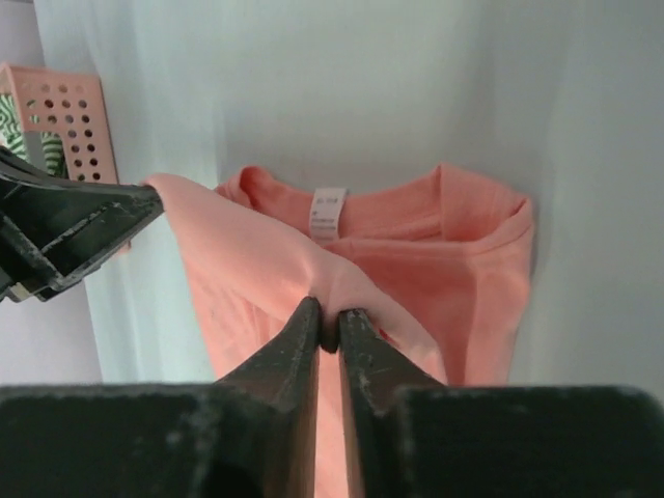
finger-to-striped garment at (54, 160) gap	40.9 cm
measured fingertip distance to the pink shirt at (423, 264)	6.2 cm
end effector lateral offset to the pink basket at (63, 93)	left: 26.5 cm
fingertips to the pink basket at (63, 93) along approach axis	31.6 cm
